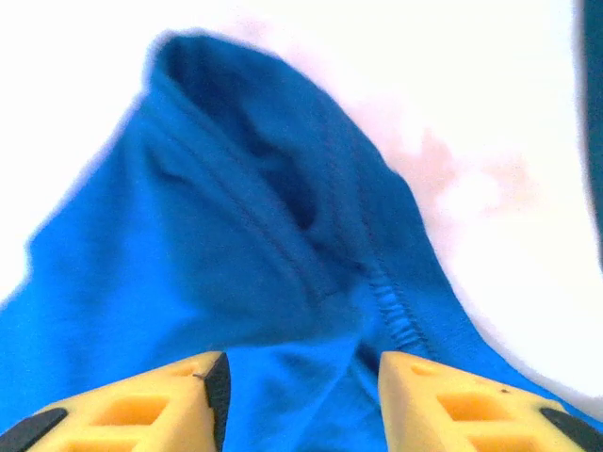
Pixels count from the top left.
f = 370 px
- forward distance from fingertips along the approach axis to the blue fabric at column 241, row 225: 4 cm
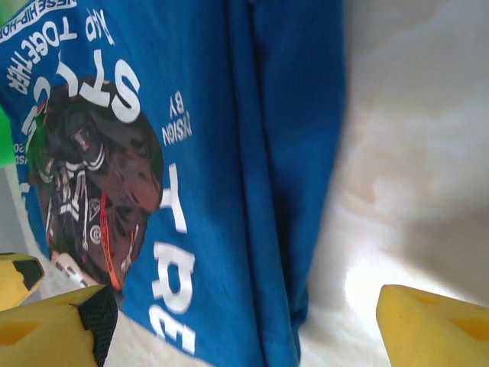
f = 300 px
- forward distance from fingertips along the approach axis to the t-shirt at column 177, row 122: 4 cm
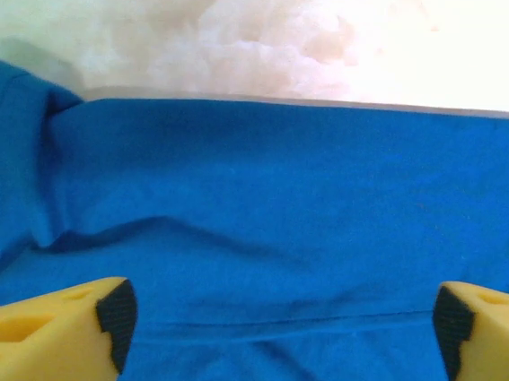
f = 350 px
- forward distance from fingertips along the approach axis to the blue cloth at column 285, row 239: 9 cm
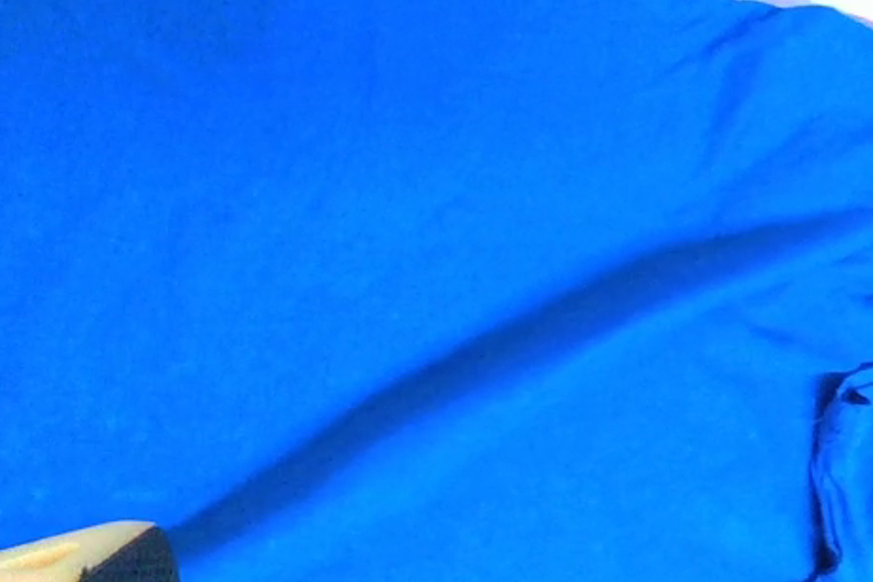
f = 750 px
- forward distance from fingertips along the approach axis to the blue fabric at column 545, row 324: 16 cm
